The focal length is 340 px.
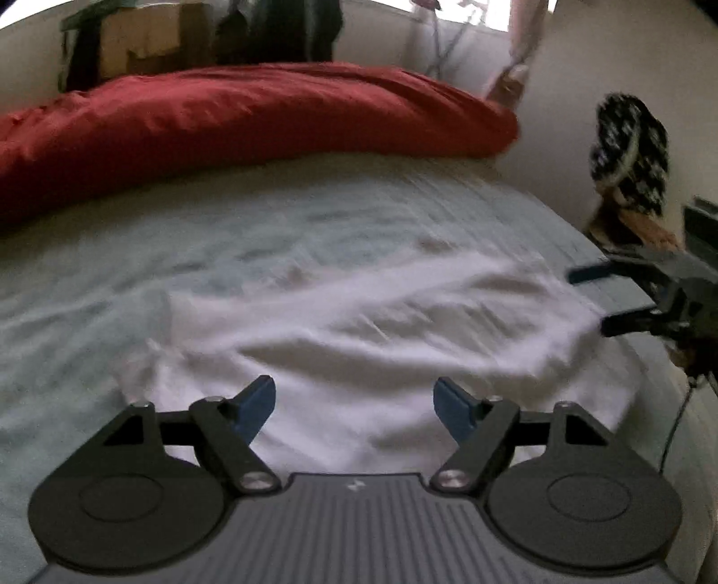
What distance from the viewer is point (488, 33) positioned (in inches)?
58.19

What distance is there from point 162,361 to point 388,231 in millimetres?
268

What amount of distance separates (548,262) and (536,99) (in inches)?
59.00

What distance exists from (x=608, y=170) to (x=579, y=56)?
0.72 meters

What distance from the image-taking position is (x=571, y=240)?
1.762 feet

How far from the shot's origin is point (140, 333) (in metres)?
0.20

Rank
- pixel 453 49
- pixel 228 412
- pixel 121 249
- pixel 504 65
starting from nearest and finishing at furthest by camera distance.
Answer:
pixel 228 412 < pixel 121 249 < pixel 504 65 < pixel 453 49

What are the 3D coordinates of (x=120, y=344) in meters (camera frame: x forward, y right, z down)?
(0.194, -0.168, 0.030)

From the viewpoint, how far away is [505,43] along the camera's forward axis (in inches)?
53.29

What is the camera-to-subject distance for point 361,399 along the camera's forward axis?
209 millimetres

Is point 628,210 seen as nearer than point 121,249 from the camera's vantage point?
No

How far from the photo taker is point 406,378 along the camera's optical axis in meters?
0.23

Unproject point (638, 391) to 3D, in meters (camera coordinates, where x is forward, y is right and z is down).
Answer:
(0.273, 0.323, 0.102)

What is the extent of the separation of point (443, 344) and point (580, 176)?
153.9cm

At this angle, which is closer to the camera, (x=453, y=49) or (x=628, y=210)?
(x=628, y=210)

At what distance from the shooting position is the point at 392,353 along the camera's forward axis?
0.24m

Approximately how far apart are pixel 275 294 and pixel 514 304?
0.773 ft

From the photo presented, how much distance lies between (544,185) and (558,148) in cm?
22.0

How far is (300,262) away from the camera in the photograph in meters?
0.30

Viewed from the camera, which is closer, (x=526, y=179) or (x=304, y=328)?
(x=304, y=328)

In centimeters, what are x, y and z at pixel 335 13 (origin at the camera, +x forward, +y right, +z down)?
(134.4, -11.8, -160.1)

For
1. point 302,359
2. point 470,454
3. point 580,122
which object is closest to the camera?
point 470,454

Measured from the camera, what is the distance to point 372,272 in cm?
30.9
